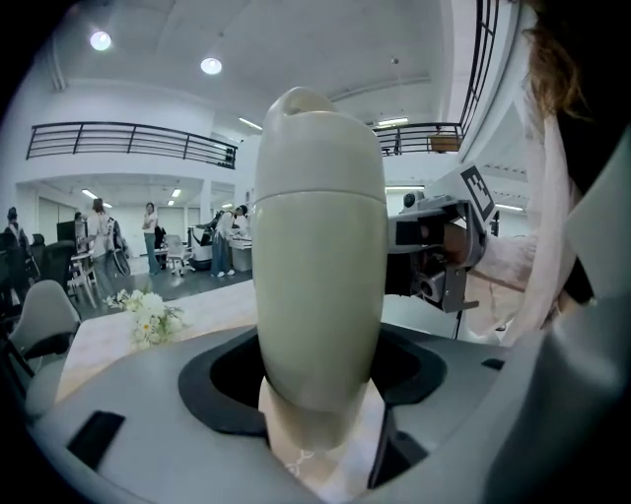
- est. distance the point at (241,311) to the point at (205,182) (feet): 15
- more distant of the point at (215,248) / the point at (261,119): point at (261,119)
- the point at (205,182) depth value (feet): 11
- nearest pick (the point at (215,175), the point at (221,298)): point at (221,298)
- true distance the point at (222,308) to the point at (215,248) (feet): 9
- distance the point at (261,119) to the point at (221,298) (feet): 23
